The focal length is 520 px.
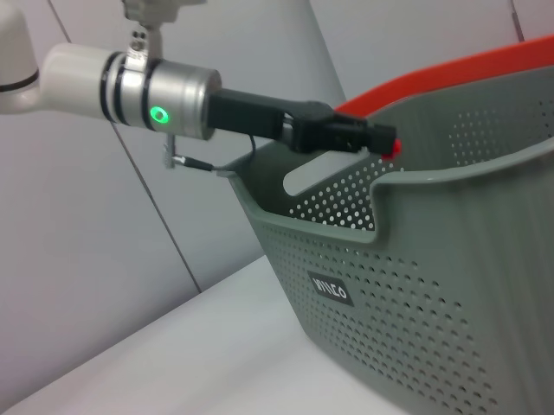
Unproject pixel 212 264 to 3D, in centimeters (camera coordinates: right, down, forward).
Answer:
(-10.9, 8.7, 82.0)

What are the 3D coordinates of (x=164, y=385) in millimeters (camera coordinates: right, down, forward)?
(-129, 193, 577)

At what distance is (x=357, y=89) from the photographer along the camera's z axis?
78.9 centimetres

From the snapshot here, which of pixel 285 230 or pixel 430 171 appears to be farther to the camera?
pixel 285 230

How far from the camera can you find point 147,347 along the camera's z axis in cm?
69.0

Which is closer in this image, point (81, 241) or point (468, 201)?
point (468, 201)

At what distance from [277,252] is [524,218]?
0.259m

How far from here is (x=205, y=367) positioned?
0.575 metres

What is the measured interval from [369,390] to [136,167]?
1.575 ft

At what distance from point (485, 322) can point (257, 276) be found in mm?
526

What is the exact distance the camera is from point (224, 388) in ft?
1.705

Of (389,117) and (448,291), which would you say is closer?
(448,291)

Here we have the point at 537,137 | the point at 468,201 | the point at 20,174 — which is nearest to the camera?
the point at 468,201

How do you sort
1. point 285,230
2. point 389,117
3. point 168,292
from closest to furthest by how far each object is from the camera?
point 285,230, point 389,117, point 168,292

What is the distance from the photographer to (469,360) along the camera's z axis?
0.276m

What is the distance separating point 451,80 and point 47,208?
0.534 metres

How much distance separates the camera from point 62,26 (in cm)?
69.7

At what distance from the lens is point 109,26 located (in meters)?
0.718

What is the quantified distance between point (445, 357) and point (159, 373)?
40.5 cm

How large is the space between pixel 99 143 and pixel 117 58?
1.149ft

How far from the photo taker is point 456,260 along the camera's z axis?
0.242m

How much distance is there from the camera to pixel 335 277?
1.183 ft

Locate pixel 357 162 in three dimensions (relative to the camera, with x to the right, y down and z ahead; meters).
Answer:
(0.083, -0.052, 0.580)
